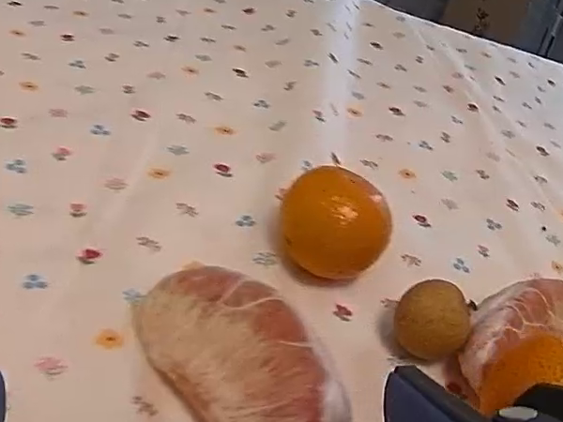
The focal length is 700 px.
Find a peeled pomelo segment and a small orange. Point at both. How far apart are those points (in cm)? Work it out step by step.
Peeled pomelo segment: at (228, 343), depth ~ 18.9 cm
Small orange: at (337, 220), depth ~ 22.3 cm
Offset across the image ~ 4.9 cm
Depth offset = 22.3 - 18.9 = 3.4 cm
Distance = sqrt(offset across the image**2 + depth offset**2) = sqrt(4.9**2 + 3.4**2) = 6.0 cm
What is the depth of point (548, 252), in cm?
27.7
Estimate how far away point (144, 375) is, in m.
0.19
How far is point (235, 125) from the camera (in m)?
0.30
